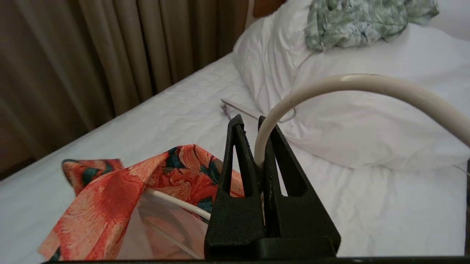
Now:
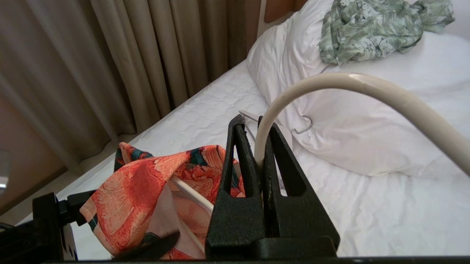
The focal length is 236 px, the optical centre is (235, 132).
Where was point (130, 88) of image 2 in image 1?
[111, 76]
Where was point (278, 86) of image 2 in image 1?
[262, 75]
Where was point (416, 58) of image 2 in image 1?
[401, 47]
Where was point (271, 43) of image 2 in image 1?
[258, 33]
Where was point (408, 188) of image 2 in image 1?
[391, 182]
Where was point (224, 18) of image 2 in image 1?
[213, 13]
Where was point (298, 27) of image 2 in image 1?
[285, 14]
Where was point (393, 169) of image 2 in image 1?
[375, 162]
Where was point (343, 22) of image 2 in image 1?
[330, 9]
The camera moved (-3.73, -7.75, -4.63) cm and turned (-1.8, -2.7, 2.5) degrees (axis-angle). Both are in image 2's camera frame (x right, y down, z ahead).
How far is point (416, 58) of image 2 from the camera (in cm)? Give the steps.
In image 1: (401, 47)
Lens distortion: small
Without the rotation = (401, 47) rotated by (1.8, 2.7, -2.5) degrees = (416, 28)
Shift in y = 28 - 58 = -30 px
Pixels from centre = 28 - 132 = -104 px
Depth = (focal length × move down - pixels from centre × move ahead) / shift = (236 × (-7.75) - (-104) × (-4.63)) / (-30) = (-1829 - 481.52) / (-30) = -2310.52 / (-30) = 77.0 cm
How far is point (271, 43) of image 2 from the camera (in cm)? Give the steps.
In image 1: (258, 33)
Lens distortion: small
Without the rotation = (258, 33) rotated by (1.8, 2.7, -2.5) degrees = (265, 22)
Shift in y = 22 - 43 = -21 px
Pixels from centre = 22 - 132 = -110 px
Depth = (focal length × move down - pixels from centre × move ahead) / shift = (236 × (-7.75) - (-110) × (-4.63)) / (-21) = (-1829 - 509.3) / (-21) = -2338.3 / (-21) = 111.3 cm
